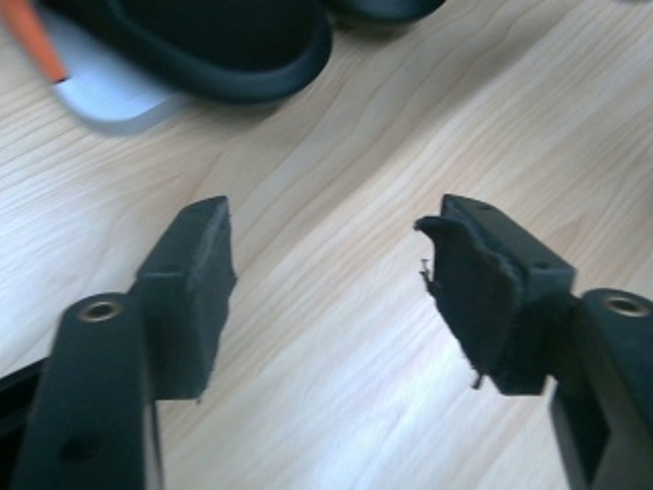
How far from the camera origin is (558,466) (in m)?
0.192

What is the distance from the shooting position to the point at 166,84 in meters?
0.195

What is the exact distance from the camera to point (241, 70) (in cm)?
17.8

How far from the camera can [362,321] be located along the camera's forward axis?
0.192m

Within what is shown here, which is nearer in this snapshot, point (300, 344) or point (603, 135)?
point (300, 344)

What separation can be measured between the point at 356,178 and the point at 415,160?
36 mm

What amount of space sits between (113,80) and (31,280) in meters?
0.092

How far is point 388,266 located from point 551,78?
0.576 ft

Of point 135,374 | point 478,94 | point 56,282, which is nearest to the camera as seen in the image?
point 135,374

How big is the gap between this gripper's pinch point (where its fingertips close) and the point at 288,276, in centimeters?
8.6

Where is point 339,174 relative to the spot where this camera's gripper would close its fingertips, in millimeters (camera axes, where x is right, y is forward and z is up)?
(6, 107, 29)

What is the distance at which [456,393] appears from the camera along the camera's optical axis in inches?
7.54

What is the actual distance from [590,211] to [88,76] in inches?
10.33

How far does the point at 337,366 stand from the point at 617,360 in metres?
0.129

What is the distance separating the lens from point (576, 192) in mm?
251

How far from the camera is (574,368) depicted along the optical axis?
0.075m

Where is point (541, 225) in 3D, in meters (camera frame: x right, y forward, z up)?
(0.112, 0.236, 0.010)

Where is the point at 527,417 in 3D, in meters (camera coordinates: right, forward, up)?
(0.087, 0.196, -0.075)

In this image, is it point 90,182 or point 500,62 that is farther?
point 500,62

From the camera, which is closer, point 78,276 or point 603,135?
point 78,276

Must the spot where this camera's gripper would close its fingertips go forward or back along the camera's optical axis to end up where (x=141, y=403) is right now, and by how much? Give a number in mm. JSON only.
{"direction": "back", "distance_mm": 52}

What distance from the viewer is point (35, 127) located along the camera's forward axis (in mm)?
183

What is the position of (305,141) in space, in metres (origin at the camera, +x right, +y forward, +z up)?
(-0.011, 0.217, 0.050)

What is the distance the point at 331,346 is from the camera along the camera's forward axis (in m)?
0.185

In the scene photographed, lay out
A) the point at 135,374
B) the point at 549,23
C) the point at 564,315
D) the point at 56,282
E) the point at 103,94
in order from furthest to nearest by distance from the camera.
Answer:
the point at 549,23, the point at 103,94, the point at 56,282, the point at 564,315, the point at 135,374

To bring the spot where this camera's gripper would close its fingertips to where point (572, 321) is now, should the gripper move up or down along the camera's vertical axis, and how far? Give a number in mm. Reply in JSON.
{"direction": "down", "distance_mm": 18}

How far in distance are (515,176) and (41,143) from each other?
0.231m
